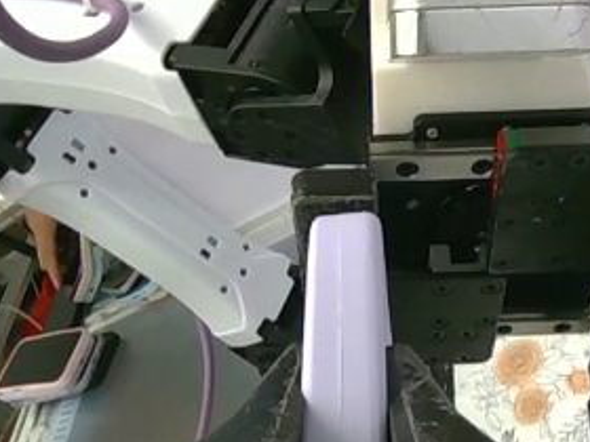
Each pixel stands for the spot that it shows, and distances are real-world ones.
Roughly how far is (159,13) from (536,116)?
0.656 feet

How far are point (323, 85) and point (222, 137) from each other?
6.7 cm

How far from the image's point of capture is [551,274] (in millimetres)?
261

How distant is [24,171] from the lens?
496 millimetres

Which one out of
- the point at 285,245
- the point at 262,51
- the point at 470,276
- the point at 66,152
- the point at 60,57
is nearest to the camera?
the point at 470,276

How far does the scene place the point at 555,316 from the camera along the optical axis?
26.8 centimetres

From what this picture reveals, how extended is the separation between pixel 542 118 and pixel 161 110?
0.639 feet

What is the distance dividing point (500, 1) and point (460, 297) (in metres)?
0.11

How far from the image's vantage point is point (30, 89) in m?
0.41

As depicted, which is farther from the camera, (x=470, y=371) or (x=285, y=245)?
(x=285, y=245)

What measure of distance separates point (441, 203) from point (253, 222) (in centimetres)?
73.9

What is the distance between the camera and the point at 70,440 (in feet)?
3.08

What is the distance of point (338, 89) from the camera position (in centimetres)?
30.3

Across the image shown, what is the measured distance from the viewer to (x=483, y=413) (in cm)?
59.2

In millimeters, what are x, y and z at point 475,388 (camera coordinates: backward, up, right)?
(-611, -127, 136)

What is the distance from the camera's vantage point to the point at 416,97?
0.698 feet

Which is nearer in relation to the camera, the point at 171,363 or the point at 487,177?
the point at 487,177

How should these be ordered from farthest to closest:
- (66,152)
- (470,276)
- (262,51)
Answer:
(66,152)
(262,51)
(470,276)

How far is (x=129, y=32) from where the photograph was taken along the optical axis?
361 mm

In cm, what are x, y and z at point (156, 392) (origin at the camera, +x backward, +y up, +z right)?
(-88.2, -18.3, -14.6)

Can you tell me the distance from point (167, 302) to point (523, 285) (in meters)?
0.76

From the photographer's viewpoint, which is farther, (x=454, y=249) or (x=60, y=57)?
(x=60, y=57)

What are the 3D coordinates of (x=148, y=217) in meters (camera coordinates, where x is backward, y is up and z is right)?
(-0.531, 0.001, -0.092)
